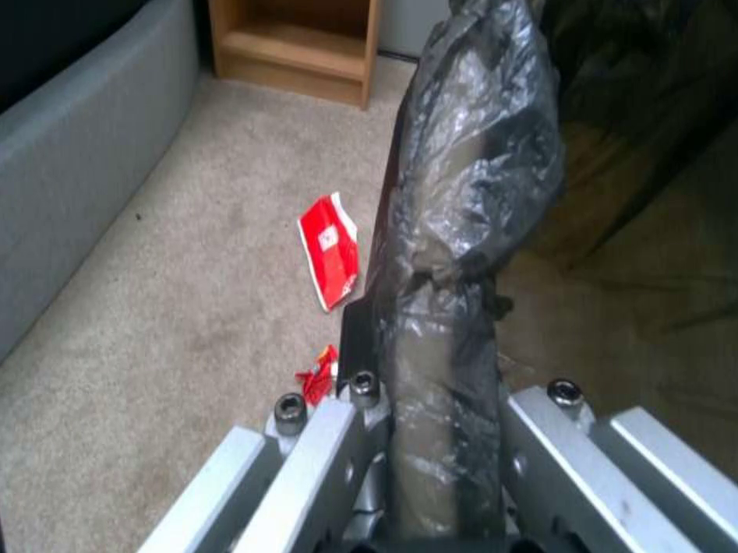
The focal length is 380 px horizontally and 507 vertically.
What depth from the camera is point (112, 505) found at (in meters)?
0.394

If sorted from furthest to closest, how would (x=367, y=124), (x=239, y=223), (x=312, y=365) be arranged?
(x=367, y=124) → (x=239, y=223) → (x=312, y=365)

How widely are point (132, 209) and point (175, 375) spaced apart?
274mm

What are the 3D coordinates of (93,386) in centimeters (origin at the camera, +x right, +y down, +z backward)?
(-33.1, 10.0, -45.1)

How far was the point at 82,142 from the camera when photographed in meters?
0.517

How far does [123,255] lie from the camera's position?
0.572 m

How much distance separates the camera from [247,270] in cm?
60.2

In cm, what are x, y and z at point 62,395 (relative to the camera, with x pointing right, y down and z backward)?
(-35.8, 10.4, -43.7)

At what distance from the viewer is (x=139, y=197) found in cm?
64.9

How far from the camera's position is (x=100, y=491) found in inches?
15.62

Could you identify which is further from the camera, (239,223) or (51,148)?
(239,223)

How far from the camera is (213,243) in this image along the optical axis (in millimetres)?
618

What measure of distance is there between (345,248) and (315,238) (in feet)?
0.230

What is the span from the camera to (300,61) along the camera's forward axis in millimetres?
929

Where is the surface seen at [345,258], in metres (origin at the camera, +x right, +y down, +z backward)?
(-0.036, -0.021, -0.592)

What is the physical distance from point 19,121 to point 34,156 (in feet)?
0.102

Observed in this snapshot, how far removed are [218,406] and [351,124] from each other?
0.603 m

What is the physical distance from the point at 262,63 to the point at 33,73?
1.774 feet

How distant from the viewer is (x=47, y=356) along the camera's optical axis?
0.459 m

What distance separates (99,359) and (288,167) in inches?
16.68

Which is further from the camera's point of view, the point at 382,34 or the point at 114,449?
the point at 382,34

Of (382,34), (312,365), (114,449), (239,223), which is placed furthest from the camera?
(382,34)

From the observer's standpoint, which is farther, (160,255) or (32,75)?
(160,255)
